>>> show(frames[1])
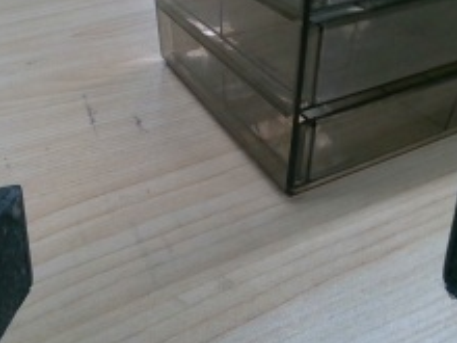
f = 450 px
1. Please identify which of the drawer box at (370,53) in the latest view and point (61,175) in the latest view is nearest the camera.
The drawer box at (370,53) in the latest view.
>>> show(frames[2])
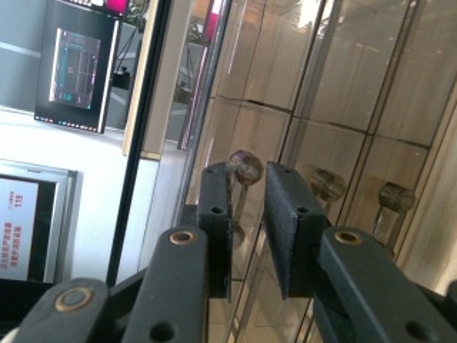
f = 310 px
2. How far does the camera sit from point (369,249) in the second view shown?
6.8 cm.
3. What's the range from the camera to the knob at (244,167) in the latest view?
10.2 cm.
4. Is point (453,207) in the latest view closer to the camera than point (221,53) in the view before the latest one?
Yes.
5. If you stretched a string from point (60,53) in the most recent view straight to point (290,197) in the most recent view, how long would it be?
149.1 cm.
